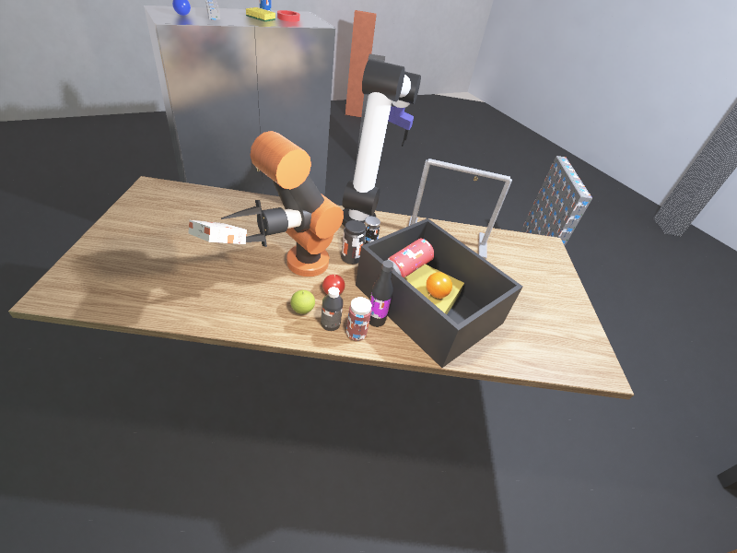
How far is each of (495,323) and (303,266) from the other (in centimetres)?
63.9

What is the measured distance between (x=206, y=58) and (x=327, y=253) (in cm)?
109.1

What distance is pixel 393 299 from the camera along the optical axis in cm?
122.0

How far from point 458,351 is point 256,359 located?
3.749ft

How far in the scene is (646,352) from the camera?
233.4 centimetres

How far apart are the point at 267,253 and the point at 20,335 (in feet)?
4.597

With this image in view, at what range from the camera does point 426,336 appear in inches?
45.73

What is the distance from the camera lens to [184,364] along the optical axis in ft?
6.217

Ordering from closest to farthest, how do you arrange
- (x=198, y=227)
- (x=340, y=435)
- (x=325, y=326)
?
(x=198, y=227) → (x=325, y=326) → (x=340, y=435)

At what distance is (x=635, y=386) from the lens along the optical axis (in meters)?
2.143

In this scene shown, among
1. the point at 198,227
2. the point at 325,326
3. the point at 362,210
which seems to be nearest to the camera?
the point at 198,227

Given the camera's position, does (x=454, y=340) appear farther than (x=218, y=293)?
No

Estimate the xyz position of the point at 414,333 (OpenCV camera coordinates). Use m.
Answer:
(0.135, 0.168, 1.204)

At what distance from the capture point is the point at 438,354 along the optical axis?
3.779ft

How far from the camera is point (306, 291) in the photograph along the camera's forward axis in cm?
122.2

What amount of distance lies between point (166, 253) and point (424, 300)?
2.872ft

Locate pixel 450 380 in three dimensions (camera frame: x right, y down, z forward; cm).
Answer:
(40.6, 51.6, 202.2)

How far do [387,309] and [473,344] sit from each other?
0.288m

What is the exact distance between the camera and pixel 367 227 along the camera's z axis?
1.467 meters

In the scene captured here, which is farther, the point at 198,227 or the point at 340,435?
the point at 340,435

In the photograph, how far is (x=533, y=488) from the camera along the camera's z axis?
1682 millimetres

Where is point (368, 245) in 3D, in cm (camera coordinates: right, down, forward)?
(-0.1, -9.5, 125.5)
